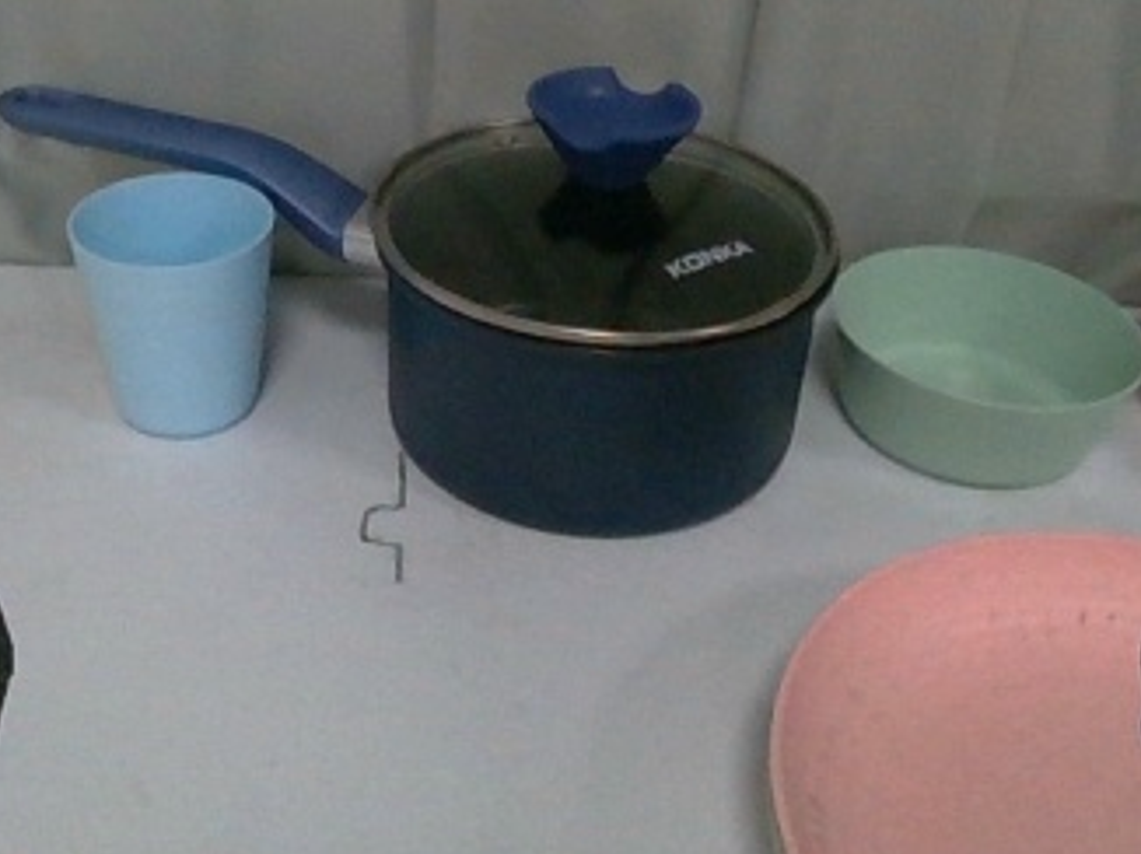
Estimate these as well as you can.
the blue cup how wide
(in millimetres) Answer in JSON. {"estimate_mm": 64}
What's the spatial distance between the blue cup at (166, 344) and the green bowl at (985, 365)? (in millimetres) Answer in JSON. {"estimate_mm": 347}
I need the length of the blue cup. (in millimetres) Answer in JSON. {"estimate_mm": 104}
